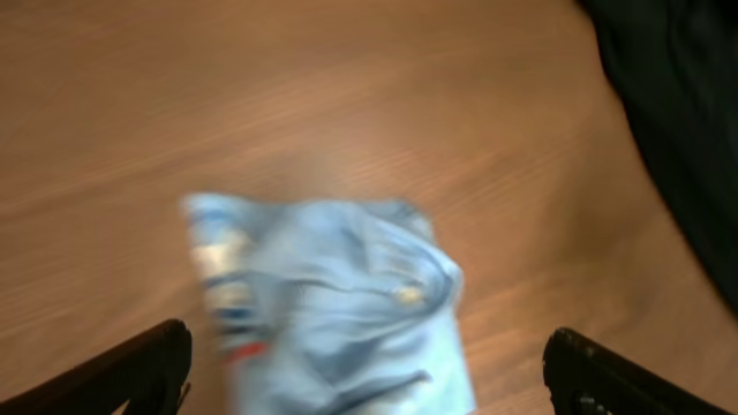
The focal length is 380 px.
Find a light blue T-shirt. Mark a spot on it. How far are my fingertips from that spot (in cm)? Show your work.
Where the fingertips would meet: pixel (366, 341), depth ≈ 9.5 cm
Light blue T-shirt: pixel (331, 280), depth ≈ 26.7 cm
Forward = object depth − fingertip depth = 26.7 − 9.5 = 17.2 cm
Right of the fingertips ≈ -2.7 cm
Down from the fingertips ≈ 1.8 cm
Total distance = √(forward² + right² + down²) = √(17.2² + (-2.7)² + 1.8²) = 17.5 cm
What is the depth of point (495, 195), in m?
0.352
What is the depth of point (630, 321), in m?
0.365
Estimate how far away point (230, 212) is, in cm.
31.0
